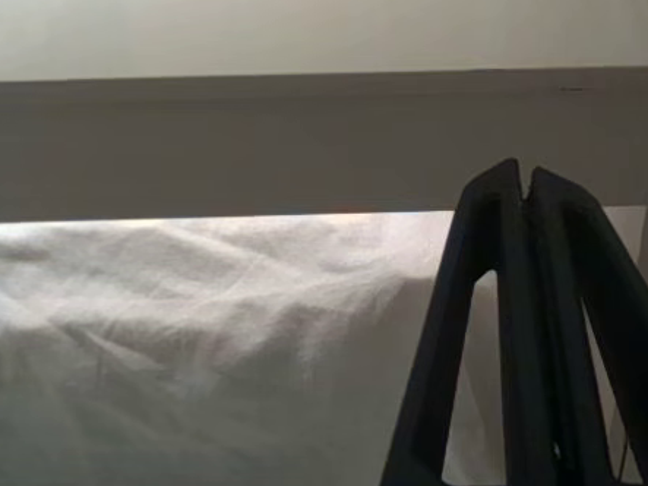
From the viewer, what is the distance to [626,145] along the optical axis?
1.797ft

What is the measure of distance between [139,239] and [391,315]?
246mm

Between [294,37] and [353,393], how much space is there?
1.201 ft

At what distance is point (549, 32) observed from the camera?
1.786 ft

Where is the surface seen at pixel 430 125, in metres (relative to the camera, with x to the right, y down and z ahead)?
(0.062, -0.067, 0.540)

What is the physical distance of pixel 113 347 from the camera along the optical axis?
84.7 cm

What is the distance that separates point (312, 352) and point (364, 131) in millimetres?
319

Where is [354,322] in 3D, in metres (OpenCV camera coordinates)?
(0.028, 0.067, 0.811)

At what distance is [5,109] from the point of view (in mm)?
551

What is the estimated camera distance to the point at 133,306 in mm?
856

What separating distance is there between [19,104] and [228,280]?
34.1cm

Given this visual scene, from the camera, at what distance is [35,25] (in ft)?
1.934

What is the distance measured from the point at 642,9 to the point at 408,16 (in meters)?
0.143

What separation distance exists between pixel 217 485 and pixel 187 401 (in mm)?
87

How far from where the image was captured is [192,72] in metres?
0.533

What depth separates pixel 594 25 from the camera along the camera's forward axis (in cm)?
54.7

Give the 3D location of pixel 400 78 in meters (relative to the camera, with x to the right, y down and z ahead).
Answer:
(0.042, -0.090, 0.522)

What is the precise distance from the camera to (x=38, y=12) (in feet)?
1.981
